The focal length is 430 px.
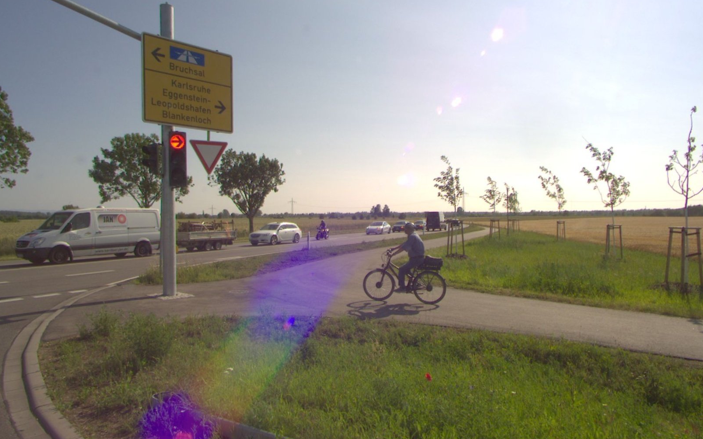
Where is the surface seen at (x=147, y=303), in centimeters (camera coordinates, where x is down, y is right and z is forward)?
(158, -396, 826)

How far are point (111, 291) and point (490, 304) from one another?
8445 millimetres

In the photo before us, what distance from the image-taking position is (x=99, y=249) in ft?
61.1

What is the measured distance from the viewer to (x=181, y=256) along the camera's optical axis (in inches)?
496

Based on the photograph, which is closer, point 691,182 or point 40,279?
point 40,279

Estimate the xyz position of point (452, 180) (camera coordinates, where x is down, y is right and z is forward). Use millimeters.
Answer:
(-1889, 5011, 21477)

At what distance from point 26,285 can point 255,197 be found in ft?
122

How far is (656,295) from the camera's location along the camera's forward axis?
1132 centimetres

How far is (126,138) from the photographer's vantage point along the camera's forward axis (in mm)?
37786

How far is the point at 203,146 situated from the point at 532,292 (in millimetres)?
8753

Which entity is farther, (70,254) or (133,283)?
(70,254)

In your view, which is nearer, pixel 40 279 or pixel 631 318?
pixel 631 318

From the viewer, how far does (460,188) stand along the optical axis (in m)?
20.7

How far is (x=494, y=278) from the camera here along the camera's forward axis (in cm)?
1319

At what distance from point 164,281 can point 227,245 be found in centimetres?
1472

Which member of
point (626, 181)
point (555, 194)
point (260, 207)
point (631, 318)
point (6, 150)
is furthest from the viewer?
point (260, 207)

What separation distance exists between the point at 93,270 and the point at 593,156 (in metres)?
23.0

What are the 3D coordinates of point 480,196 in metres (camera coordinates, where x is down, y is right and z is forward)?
(-1.69, 10.06, 33.68)

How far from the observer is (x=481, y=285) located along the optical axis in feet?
39.7

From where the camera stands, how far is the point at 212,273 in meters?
12.7

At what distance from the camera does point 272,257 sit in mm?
19027

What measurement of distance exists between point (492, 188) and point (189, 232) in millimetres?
22213

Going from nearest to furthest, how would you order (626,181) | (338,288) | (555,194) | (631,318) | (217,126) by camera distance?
1. (631,318)
2. (217,126)
3. (338,288)
4. (626,181)
5. (555,194)
